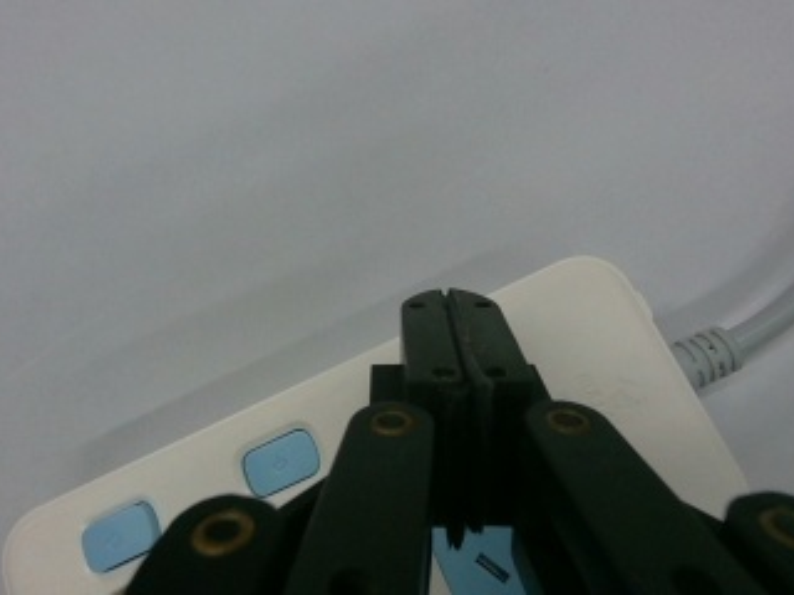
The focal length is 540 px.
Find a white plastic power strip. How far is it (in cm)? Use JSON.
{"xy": [574, 308], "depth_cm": 12.6}
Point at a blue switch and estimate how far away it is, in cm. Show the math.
Pixel: (279, 464)
Opposite edges: (246, 479), (316, 447)
Size in pixels = √((316 - 246)² + (479 - 447)²) = 77 px
Actual size ≈ 1.8 cm
Depth = focal length × actual size / size in pixels = 540 × 1.8 / 77 = 12.6 cm
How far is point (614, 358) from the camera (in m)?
0.122
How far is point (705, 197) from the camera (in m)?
0.157
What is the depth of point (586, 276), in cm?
12.7
